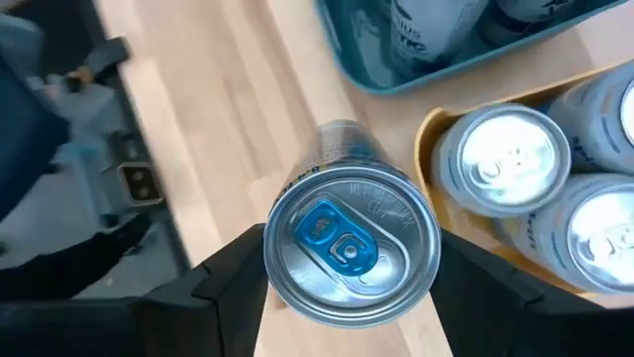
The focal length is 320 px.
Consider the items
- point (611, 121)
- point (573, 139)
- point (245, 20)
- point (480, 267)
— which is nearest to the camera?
point (480, 267)

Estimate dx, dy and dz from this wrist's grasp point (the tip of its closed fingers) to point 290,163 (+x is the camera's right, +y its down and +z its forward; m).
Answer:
(-0.037, -0.036, 0.213)

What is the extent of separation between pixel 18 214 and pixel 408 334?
6.099ft

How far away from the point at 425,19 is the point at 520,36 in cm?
11.7

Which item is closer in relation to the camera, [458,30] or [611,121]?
[611,121]

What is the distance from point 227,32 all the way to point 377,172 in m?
0.31

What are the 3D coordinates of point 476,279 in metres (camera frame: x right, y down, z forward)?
(0.036, 0.022, 0.072)

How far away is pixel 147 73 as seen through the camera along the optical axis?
357 millimetres

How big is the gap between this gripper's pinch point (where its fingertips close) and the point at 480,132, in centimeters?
10.8

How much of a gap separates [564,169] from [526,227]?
0.05m

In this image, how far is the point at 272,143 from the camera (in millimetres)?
326

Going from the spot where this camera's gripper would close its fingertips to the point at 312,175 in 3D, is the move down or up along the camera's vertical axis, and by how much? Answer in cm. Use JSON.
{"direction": "up", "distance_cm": 2.0}

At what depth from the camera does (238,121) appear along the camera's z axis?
0.33 metres

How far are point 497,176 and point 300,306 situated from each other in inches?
5.16

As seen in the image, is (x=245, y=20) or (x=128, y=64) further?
(x=128, y=64)

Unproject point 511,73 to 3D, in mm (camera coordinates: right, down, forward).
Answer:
(170, -93, 278)

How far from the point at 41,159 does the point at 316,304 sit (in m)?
1.08

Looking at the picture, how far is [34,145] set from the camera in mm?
825

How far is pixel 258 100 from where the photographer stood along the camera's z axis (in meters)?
0.33

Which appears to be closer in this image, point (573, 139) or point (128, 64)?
point (573, 139)

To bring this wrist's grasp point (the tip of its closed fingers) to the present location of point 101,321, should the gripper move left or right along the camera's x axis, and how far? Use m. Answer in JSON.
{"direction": "left", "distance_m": 0.034}

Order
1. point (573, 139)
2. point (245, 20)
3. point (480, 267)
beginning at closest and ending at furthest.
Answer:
point (480, 267) < point (573, 139) < point (245, 20)

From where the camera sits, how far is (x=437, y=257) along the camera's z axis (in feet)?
0.29

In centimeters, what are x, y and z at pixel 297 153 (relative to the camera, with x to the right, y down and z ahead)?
(-2.0, -2.7, 32.0)

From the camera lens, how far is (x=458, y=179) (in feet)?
0.58

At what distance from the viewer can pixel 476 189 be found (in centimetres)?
17.2

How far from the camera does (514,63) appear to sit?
277mm
